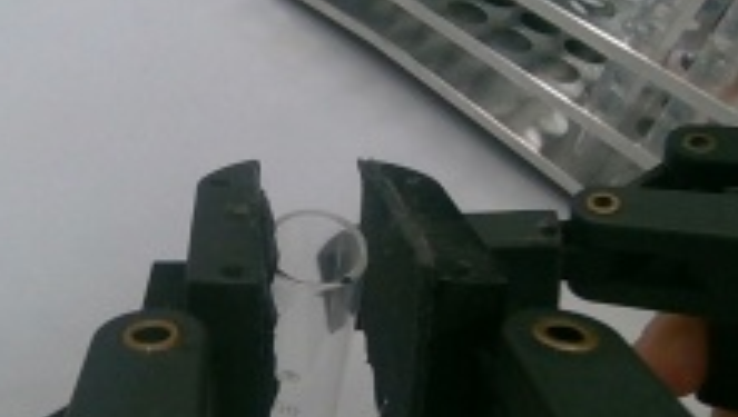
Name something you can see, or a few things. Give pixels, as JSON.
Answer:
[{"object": "uncapped clear tube", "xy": [308, 328]}]

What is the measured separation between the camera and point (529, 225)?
0.104 meters

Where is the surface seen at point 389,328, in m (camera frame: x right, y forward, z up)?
(0.002, 0.095, -0.015)

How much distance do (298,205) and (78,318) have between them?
9.8 cm

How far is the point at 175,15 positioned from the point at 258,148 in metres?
0.101

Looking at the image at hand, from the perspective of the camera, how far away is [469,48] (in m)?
0.321

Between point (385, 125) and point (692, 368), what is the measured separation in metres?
0.204

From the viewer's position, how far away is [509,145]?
1.074 feet

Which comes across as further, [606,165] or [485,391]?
[606,165]

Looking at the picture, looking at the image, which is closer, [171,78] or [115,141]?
[115,141]

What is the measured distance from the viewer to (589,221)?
108mm

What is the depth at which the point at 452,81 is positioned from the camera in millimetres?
338

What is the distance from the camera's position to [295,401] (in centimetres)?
10.9

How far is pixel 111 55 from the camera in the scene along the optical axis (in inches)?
12.43

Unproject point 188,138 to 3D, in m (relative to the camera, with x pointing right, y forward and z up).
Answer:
(-0.075, 0.292, 0.029)

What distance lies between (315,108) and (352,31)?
6.9 centimetres

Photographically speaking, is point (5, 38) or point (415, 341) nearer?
point (415, 341)

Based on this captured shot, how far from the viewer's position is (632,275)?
0.124m
